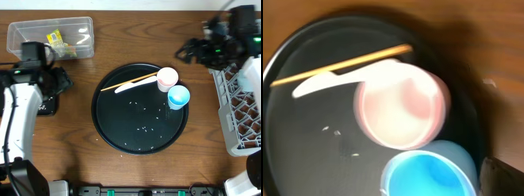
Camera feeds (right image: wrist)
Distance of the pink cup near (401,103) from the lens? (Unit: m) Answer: 0.249 meters
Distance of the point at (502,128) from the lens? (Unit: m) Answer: 0.287 meters
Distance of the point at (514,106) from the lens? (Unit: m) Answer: 0.281 meters
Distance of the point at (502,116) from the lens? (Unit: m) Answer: 0.286 meters
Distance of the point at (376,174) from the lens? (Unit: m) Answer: 0.345 meters
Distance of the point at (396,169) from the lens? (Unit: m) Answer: 0.255 meters
